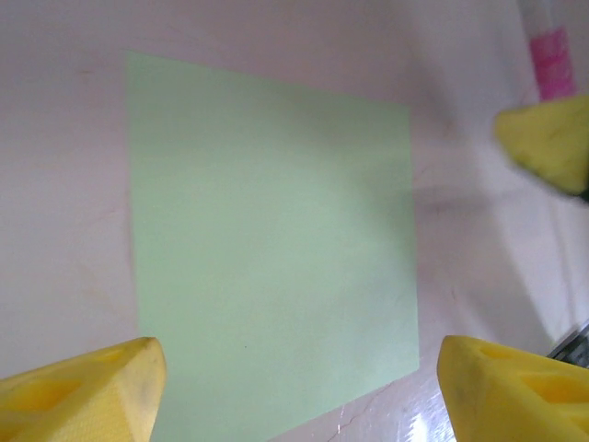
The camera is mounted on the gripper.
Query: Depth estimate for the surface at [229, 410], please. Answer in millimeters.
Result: ~182 mm.
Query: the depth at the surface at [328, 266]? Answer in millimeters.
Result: ~221 mm.
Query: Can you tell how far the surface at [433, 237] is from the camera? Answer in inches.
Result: ~11.2 in.
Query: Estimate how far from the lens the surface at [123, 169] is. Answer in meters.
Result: ~0.155 m.
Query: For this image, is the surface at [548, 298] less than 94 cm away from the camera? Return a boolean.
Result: True
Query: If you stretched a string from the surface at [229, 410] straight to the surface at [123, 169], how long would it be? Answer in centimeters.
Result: ~12.7 cm.
